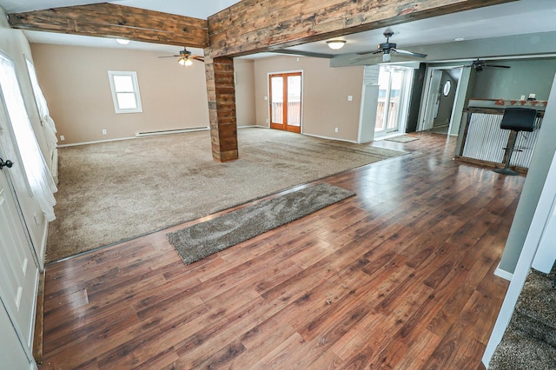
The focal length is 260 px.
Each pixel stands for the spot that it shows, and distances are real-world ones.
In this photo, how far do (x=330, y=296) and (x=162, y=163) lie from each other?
14.7 ft

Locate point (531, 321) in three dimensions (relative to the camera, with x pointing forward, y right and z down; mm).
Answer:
(1164, 1115, 602)

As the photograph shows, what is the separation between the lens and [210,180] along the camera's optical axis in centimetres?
432

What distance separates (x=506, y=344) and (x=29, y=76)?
672cm

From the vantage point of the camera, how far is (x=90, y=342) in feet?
5.13

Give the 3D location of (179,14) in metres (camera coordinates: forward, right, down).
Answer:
(4.10, -1.53, -2.65)

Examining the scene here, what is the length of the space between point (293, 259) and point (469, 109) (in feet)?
16.9

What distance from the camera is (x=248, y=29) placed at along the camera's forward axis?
3707mm

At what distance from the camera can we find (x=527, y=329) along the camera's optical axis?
1.17m

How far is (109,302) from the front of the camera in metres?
1.86

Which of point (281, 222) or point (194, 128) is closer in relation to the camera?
point (281, 222)

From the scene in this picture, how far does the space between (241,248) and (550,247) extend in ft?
6.91

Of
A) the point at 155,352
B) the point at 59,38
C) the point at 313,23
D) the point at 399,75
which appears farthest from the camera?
the point at 399,75

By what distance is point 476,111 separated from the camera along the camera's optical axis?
5.17m

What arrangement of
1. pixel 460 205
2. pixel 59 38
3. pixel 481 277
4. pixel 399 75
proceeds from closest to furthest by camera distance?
pixel 481 277 → pixel 460 205 → pixel 59 38 → pixel 399 75

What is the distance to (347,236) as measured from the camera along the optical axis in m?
2.69

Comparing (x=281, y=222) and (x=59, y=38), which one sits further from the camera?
(x=59, y=38)

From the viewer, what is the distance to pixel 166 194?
3.77 meters

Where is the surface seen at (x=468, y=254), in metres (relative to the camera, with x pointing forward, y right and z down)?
(2.40, 1.73, 0.64)

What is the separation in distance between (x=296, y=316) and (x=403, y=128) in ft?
27.4

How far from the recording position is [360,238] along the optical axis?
2.66 m

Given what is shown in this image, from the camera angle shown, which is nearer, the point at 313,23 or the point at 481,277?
the point at 481,277

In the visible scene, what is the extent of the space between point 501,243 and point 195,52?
318 inches
